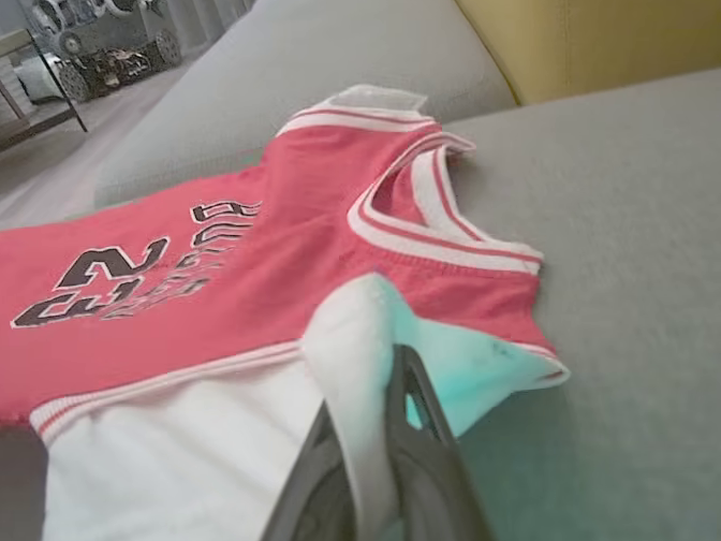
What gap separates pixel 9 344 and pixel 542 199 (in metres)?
0.297

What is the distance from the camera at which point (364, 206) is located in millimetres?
283

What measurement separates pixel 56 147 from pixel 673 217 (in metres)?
2.692

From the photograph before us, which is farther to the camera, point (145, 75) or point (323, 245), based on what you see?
point (145, 75)

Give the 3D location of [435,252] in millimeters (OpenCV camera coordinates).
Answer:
(34, -8, 241)

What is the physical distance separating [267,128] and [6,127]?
3140mm

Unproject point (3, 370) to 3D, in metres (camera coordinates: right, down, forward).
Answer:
(-0.171, 0.048, 0.251)

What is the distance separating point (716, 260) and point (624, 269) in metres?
0.037

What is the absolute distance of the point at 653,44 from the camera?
1.683ft

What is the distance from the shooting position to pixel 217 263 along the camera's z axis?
0.963ft

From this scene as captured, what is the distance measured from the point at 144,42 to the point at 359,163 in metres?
3.384

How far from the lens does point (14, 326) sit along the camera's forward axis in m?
0.299

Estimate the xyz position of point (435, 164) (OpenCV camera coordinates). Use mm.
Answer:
(42, -59, 305)

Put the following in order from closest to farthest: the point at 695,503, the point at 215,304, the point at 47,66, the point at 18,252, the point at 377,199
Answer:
the point at 695,503
the point at 215,304
the point at 377,199
the point at 18,252
the point at 47,66

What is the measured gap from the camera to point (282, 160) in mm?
357

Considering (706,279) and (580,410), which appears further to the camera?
(706,279)

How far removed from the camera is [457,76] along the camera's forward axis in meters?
0.649

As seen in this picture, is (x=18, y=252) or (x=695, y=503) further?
(x=18, y=252)

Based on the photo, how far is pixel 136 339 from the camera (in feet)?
0.796

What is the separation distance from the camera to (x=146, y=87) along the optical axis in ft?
9.869

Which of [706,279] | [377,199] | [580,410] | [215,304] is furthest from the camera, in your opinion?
[377,199]

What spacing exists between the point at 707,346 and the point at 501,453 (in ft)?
0.289

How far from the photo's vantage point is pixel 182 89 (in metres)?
0.876
